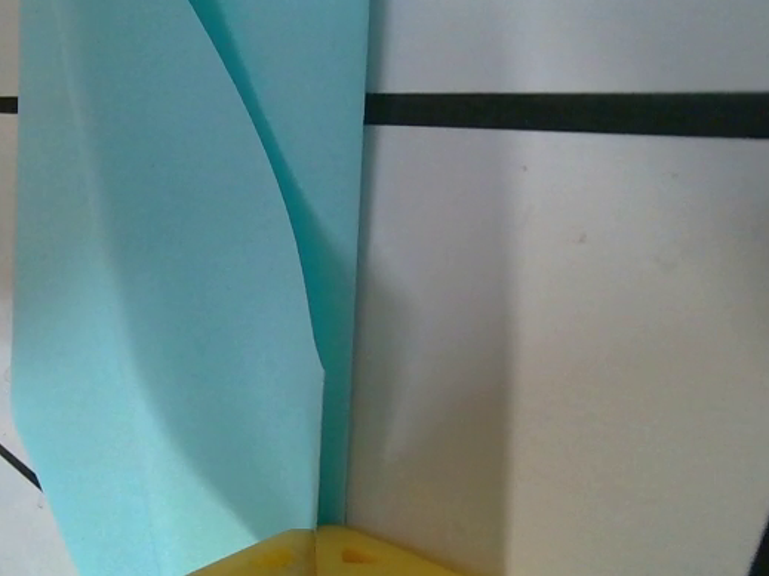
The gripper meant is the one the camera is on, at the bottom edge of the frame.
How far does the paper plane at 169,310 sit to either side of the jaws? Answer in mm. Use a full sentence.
Laterally, the paper plane at 169,310 lies away from the gripper tips by 25mm to the left.
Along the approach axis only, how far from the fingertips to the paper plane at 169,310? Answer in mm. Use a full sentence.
The fingertips would draw even with the paper plane at 169,310 after a forward move of 26mm.
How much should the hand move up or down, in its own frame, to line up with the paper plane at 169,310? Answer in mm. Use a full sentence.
The end-effector-frame vertical offset from the gripper line to the paper plane at 169,310 comes out to 32mm up.
